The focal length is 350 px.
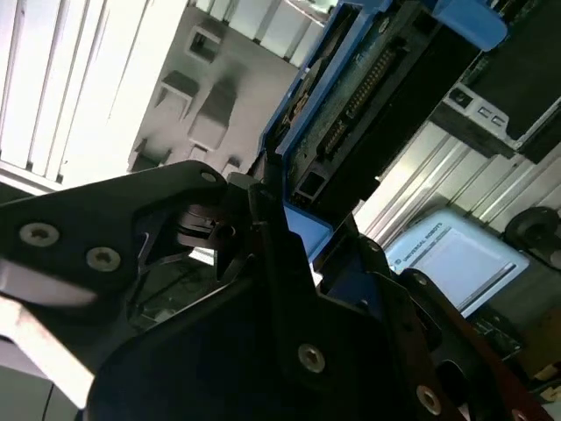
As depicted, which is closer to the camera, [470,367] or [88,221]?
[88,221]

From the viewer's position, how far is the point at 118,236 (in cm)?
7.2

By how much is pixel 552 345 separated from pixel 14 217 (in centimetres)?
234.3

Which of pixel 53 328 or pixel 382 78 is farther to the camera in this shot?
pixel 382 78

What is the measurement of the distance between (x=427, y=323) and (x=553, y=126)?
0.889ft

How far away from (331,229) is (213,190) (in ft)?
0.152

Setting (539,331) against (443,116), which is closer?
(443,116)

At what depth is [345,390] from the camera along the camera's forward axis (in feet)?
0.214

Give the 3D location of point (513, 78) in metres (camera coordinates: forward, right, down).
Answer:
(0.343, 0.234, -0.130)

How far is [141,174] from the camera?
3.67 inches

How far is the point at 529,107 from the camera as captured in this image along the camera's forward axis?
0.298 metres

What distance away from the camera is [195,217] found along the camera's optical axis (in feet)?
0.342

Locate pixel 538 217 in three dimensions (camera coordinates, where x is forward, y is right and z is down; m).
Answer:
(0.535, 0.405, 0.014)

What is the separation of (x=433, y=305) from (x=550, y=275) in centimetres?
203.7

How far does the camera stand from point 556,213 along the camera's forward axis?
1.764 ft

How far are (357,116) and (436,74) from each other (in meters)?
0.027

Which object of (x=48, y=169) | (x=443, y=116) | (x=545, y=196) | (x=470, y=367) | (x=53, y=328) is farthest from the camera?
(x=545, y=196)

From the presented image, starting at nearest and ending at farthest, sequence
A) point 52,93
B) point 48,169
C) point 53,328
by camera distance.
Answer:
point 53,328 → point 52,93 → point 48,169

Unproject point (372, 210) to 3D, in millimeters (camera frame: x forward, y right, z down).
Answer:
(529, 142, 3)

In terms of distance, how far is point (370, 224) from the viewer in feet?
1.777

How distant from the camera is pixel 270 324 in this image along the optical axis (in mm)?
70

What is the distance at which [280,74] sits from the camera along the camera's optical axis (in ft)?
1.363

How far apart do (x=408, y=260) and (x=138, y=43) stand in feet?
1.544
